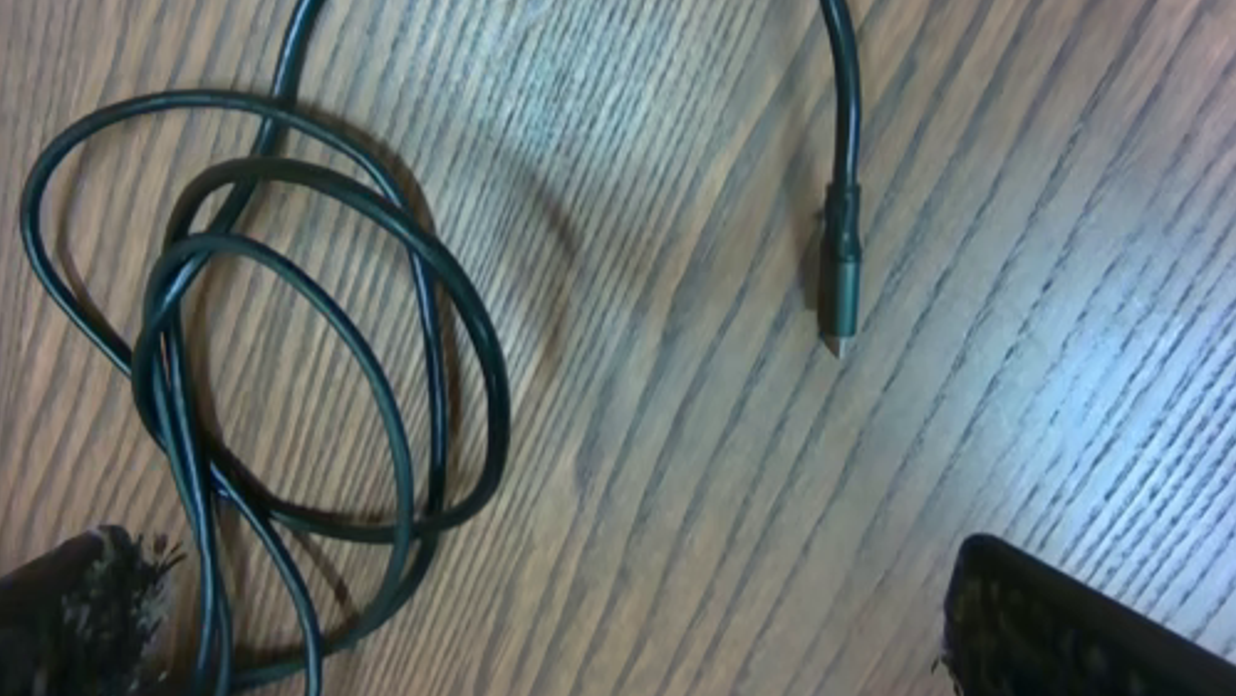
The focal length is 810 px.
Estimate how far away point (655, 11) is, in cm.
18.6
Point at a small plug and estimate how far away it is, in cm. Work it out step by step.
Pixel: (840, 219)
Opposite edges: (835, 355), (844, 184)
Apparent size = sqrt((844 - 835)^2 + (355 - 184)^2) = 171 px
True size ≈ 4.2 cm
Depth = focal length * true size / apparent size = 810 * 4.2 / 171 = 19.9 cm
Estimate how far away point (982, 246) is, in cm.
18.3
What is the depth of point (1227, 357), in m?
0.178
